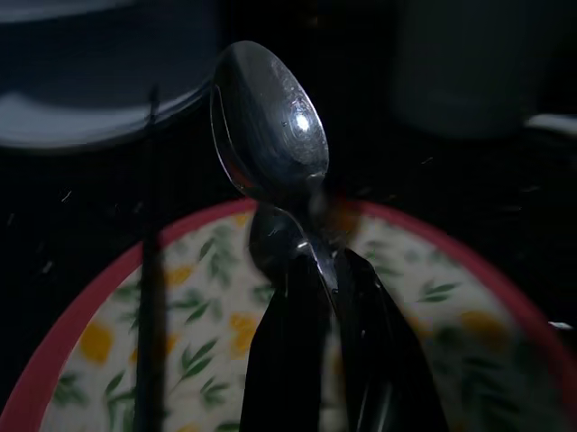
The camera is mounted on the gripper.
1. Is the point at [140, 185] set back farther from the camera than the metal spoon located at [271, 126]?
Yes
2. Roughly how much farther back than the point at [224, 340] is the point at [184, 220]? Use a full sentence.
The camera's distance to the point at [184, 220] is greater than its distance to the point at [224, 340] by 50mm.
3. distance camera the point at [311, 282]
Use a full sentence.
Looking through the camera, the point at [311, 282] is about 91mm away.
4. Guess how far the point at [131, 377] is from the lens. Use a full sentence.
The point at [131, 377] has a depth from the camera of 144mm.
